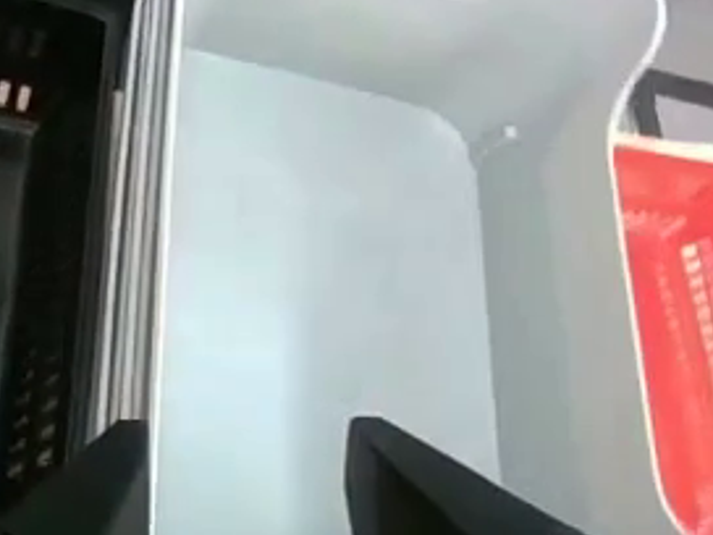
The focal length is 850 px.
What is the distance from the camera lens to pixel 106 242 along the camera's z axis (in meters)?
0.230

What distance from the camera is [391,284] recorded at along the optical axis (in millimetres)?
297

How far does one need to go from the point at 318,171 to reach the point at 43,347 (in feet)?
0.368

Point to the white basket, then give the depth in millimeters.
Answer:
(391, 300), 295 millimeters

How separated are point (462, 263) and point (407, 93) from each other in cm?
6.4

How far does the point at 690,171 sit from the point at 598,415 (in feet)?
0.538

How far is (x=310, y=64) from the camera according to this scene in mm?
303

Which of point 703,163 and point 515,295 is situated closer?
point 515,295

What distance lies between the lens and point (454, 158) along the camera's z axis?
328 millimetres

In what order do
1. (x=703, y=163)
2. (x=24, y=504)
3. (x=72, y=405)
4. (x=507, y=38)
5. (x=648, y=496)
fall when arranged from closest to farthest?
(x=24, y=504) < (x=72, y=405) < (x=648, y=496) < (x=507, y=38) < (x=703, y=163)

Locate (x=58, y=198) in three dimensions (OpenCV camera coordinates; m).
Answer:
(-0.092, -0.022, 0.256)

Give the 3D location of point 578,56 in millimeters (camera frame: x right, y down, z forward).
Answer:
(67, -66, 293)

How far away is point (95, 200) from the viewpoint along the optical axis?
0.234 m

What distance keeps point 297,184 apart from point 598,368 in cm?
11.0

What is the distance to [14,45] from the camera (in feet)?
0.853

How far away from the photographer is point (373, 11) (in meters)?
0.283

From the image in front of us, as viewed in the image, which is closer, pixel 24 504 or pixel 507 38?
pixel 24 504

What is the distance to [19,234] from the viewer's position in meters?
0.272
